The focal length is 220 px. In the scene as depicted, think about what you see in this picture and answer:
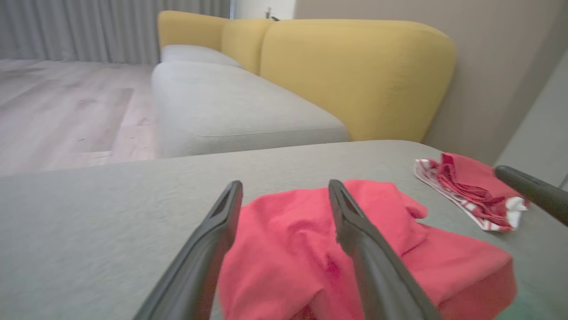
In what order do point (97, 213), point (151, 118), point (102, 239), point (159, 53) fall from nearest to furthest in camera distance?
point (102, 239), point (97, 213), point (151, 118), point (159, 53)

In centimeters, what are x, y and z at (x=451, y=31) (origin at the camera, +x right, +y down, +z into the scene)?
(60.2, -50.2, 74.8)

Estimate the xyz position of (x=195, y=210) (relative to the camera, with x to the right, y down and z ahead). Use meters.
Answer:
(-0.096, 0.044, 0.232)

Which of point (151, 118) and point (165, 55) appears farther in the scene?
point (165, 55)

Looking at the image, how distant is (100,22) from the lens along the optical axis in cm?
245.6

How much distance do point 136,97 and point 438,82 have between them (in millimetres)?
1962

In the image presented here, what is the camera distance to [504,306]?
0.571 ft

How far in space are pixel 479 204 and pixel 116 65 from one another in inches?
140.68

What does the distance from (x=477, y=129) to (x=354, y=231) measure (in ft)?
3.021

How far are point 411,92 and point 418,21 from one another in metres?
0.410

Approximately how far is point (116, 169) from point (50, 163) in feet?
2.979

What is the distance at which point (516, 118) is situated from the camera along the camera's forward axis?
2.394 feet

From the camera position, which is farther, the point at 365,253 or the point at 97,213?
the point at 97,213

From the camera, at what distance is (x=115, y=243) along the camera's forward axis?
7.30 inches

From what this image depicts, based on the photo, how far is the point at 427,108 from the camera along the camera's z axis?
2.465ft

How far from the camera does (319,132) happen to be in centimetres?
67.9

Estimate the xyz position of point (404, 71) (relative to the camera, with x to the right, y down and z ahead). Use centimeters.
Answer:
(36.2, -29.7, 64.2)

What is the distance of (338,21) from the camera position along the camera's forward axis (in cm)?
89.1

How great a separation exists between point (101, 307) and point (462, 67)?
105.8cm

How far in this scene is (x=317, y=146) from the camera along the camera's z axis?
45.6 centimetres

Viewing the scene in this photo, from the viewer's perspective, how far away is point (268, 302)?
121mm

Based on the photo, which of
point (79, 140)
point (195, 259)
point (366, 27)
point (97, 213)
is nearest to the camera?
point (195, 259)

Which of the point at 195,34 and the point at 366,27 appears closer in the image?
the point at 366,27
